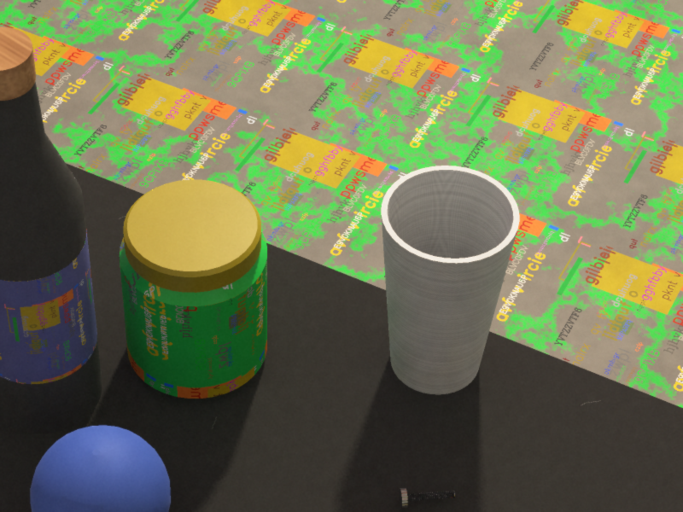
Q: How far does the camera sit from the cup at x=439, y=289?
A: 0.878 meters
Q: Need to know if the surface at x=456, y=372 is further from the camera than the surface at x=283, y=79. Write 1 for yes and 0 for no.
A: 0
Q: Could you check which is nearer to the camera, the surface at x=465, y=143 or the jar at x=195, y=288?
A: The jar at x=195, y=288
Q: Pick the nearer of the surface at x=376, y=279 and the surface at x=52, y=429.
A: The surface at x=52, y=429
Q: Estimate the distance between the camera and the surface at x=442, y=405.
A: 0.944 meters
Q: What's the camera's distance to the surface at x=586, y=60?
A: 2.359 meters
